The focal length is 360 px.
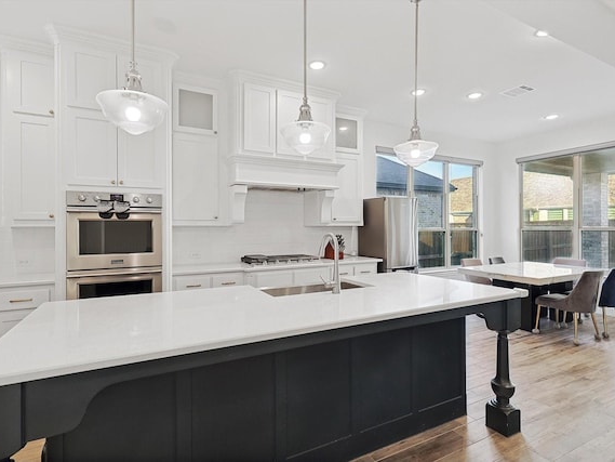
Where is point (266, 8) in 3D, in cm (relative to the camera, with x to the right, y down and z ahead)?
(-29, -157, 253)

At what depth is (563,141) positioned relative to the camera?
569cm

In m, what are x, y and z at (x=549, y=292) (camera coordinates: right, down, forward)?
(3.09, 0.79, 4.69)

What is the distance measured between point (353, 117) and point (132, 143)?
275cm

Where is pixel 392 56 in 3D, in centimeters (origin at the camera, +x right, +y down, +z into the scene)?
(77, -158, 329)

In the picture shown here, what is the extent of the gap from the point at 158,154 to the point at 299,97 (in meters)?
1.68

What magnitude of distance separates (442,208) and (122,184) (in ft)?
16.2

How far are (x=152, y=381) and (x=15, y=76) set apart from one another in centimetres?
298

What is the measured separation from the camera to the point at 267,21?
2.69 meters

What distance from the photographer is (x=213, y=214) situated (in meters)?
3.81

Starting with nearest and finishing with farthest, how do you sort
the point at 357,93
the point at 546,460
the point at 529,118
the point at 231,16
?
1. the point at 546,460
2. the point at 231,16
3. the point at 357,93
4. the point at 529,118

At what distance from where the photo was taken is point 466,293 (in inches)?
84.5

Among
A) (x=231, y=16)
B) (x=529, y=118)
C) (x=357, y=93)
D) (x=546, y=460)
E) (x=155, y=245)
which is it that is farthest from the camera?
(x=529, y=118)

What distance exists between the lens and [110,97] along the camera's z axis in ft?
5.46

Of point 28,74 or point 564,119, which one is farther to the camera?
point 564,119

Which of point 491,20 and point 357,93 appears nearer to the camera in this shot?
point 491,20

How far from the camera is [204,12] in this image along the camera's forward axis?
2577 mm

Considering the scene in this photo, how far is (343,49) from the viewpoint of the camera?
3.13m

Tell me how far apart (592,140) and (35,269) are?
719cm

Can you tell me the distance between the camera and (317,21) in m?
2.69

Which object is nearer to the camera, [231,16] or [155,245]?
[231,16]

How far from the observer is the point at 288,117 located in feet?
12.9

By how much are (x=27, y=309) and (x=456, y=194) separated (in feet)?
20.0
